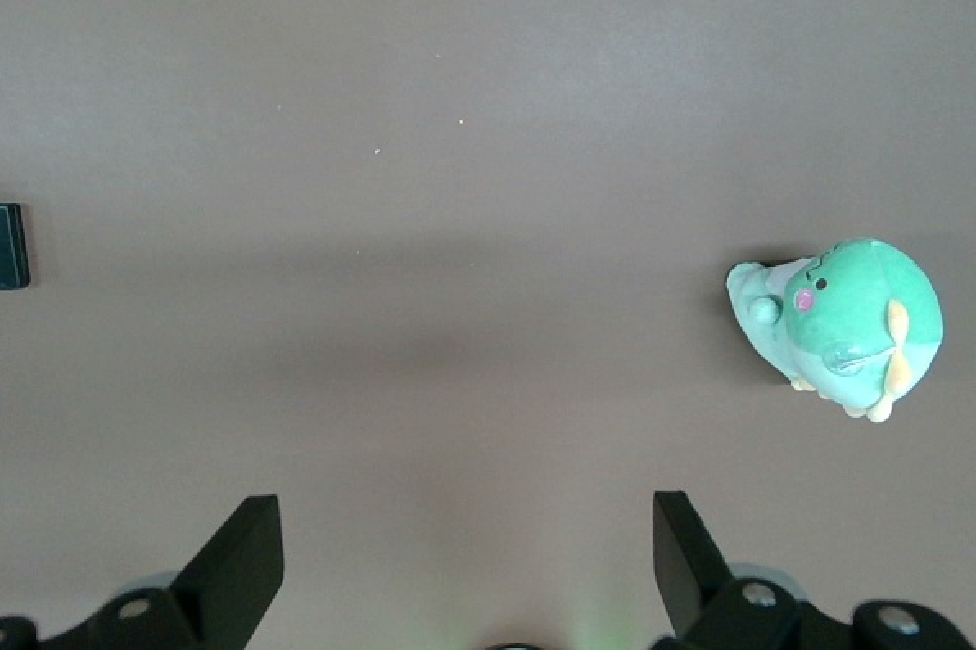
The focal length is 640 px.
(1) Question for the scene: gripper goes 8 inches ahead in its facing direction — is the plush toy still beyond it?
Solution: yes
